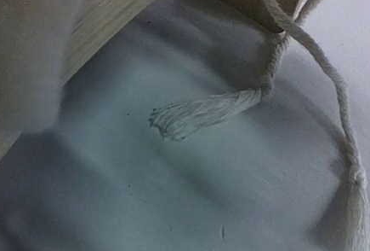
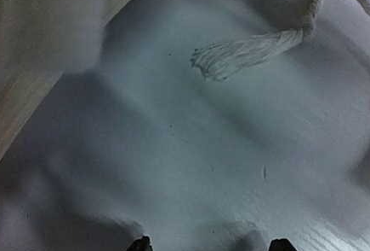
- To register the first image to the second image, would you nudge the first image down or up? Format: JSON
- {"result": "up"}
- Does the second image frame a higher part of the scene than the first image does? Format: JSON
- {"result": "no"}
